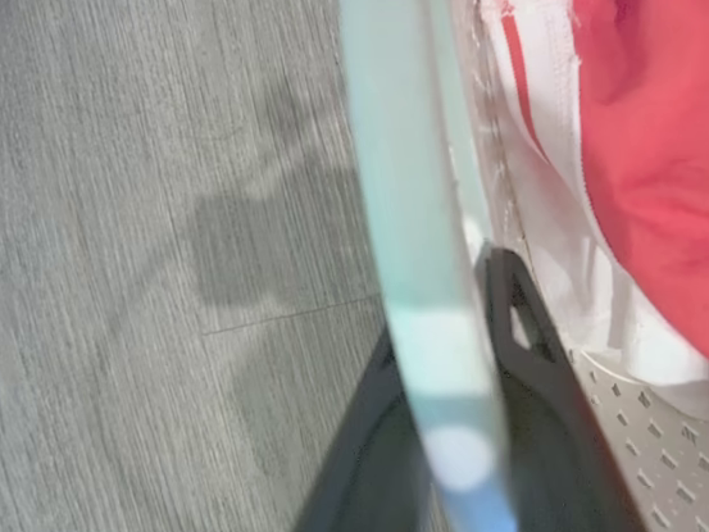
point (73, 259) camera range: 29.7 cm
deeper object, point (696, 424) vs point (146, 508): point (146, 508)
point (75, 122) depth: 28.6 cm
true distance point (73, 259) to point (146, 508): 11.4 cm
